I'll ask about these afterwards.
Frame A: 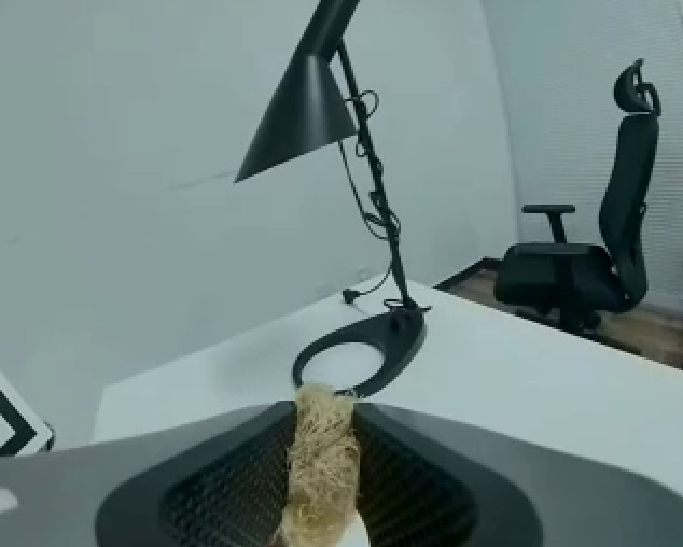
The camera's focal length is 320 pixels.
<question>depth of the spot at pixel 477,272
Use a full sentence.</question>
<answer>Measured from the camera, the spot at pixel 477,272 is 2.18 meters away.</answer>
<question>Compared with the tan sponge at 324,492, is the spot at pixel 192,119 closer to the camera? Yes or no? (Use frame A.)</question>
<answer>No</answer>
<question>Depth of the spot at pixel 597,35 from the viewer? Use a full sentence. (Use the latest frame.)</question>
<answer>From where the picture was taken, the spot at pixel 597,35 is about 1.11 meters away.</answer>
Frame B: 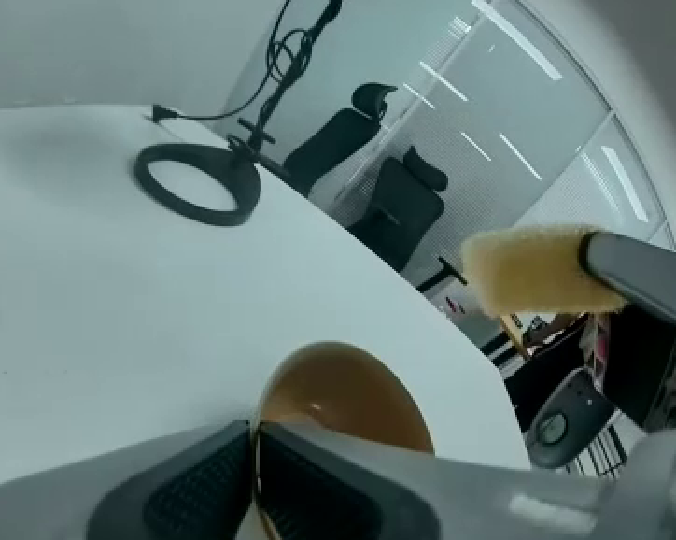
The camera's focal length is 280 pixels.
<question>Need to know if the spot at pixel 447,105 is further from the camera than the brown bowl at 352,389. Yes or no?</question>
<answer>Yes</answer>
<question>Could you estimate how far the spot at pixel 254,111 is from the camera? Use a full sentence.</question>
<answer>The distance from the camera to the spot at pixel 254,111 is 1.81 meters.</answer>
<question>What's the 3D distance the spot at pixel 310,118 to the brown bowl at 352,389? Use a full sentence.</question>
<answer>Between the spot at pixel 310,118 and the brown bowl at 352,389, the distance is 1.98 meters.</answer>
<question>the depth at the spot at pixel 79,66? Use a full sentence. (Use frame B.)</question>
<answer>Along the camera's viewing axis, the spot at pixel 79,66 is 0.72 meters out.</answer>
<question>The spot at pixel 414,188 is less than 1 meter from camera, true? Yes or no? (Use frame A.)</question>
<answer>No</answer>
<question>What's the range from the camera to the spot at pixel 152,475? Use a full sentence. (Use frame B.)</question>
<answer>In camera coordinates, the spot at pixel 152,475 has a depth of 0.05 meters.</answer>
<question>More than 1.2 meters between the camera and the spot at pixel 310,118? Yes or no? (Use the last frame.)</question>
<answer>Yes</answer>
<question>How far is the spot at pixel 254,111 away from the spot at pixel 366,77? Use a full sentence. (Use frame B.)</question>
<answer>The distance of the spot at pixel 254,111 from the spot at pixel 366,77 is about 0.79 meters.</answer>
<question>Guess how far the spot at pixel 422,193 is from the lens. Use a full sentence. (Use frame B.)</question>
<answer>The distance from the camera to the spot at pixel 422,193 is 1.71 meters.</answer>
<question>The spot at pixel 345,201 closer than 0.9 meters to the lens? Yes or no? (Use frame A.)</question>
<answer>No</answer>
